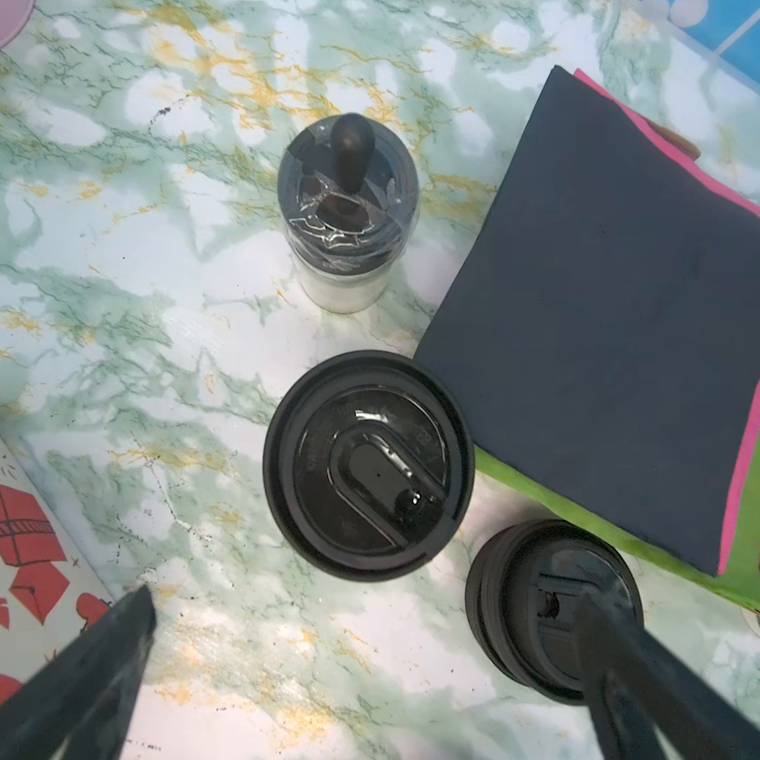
TCP lateral offset to the takeout coffee near x=367, y=466:
right: 0.5 cm
the takeout coffee near x=367, y=466 approach depth from the gripper tips:
7.2 cm
